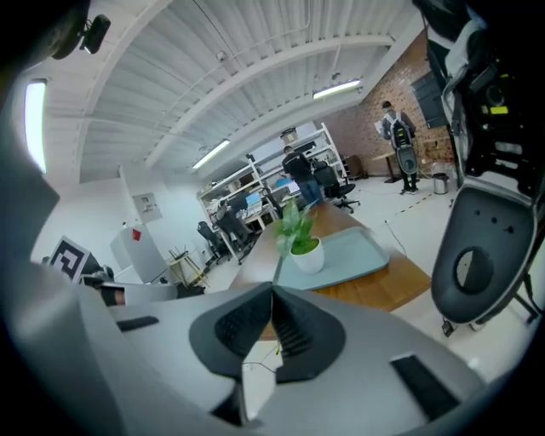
(1) From where this photo was taken, how far away is point (162,212)? Give it in meters.
Solution: 2.29 m.
(2) Which is the more faraway one, point (341,146) or point (357,219)?
Solution: Point (341,146).
(3) What depth would a depth sensor at the camera report for point (357,171)? Give it in meters.
Solution: 4.63 m.
(4) Camera-to-point (195,249) range? Give it in meters.
Solution: 2.84 m.
